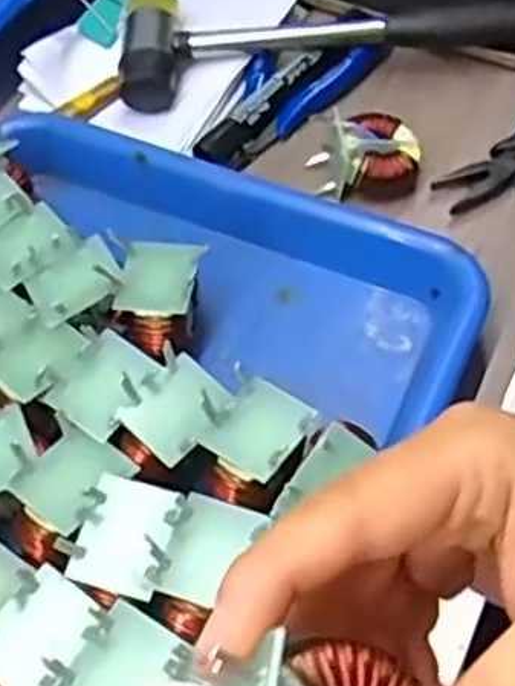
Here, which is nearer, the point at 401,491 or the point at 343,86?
the point at 401,491

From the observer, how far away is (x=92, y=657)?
0.30 m

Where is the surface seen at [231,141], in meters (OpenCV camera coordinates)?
(-0.013, -0.098, 0.444)

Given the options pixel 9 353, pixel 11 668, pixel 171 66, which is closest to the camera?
pixel 11 668

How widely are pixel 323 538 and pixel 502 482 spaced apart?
0.04m

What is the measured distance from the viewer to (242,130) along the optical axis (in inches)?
17.35

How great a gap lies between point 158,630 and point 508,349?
0.18 m

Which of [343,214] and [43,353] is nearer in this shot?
[43,353]

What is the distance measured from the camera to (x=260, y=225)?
1.350 feet

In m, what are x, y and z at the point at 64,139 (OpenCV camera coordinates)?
(-0.091, -0.096, 0.436)

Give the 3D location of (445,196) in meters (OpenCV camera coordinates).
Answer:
(0.088, -0.068, 0.424)

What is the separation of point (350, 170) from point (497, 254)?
3.02 inches

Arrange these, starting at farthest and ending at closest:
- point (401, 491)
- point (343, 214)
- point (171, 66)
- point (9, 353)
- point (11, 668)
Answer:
1. point (171, 66)
2. point (343, 214)
3. point (9, 353)
4. point (11, 668)
5. point (401, 491)

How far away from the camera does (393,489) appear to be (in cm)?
18.9

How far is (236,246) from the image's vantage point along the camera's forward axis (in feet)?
1.38

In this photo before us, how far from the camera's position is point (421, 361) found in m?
0.38

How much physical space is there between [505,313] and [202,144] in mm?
159

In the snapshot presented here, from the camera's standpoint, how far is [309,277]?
1.338ft

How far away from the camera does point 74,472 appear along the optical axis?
1.072 ft

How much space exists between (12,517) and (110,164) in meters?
0.18

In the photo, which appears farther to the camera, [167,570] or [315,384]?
[315,384]

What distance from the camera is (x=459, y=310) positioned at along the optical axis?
37.2cm

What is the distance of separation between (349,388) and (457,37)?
7.74 inches
